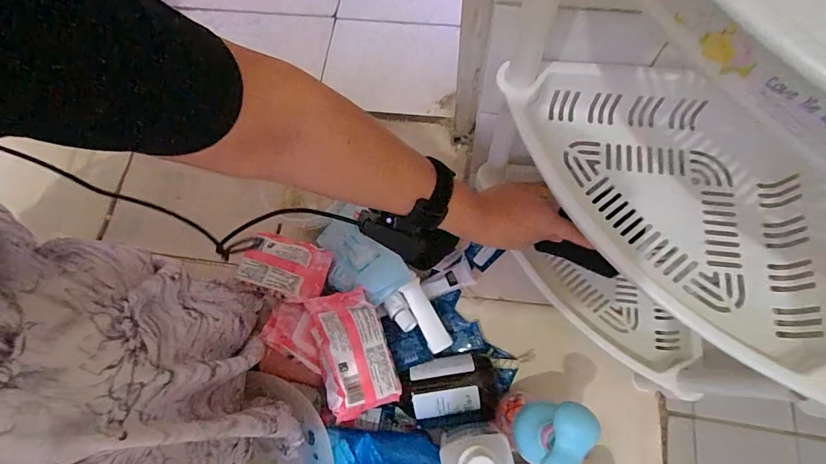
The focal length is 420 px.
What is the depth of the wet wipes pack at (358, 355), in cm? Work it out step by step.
Opposite edges: (331, 294), (369, 409)
Actual span: about 15.8 cm
Apparent span = sqrt((369 - 331)^2 + (409 - 294)^2) = 121 px
Depth = focal length * actual span / apparent span = 420 * 15.8 / 121 = 54.8 cm
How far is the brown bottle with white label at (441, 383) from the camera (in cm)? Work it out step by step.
Opposite edges: (395, 403), (498, 400)
Actual span: about 13.8 cm
Apparent span = sqrt((498 - 395)^2 + (403 - 400)^2) = 103 px
Depth = focal length * actual span / apparent span = 420 * 13.8 / 103 = 56.3 cm
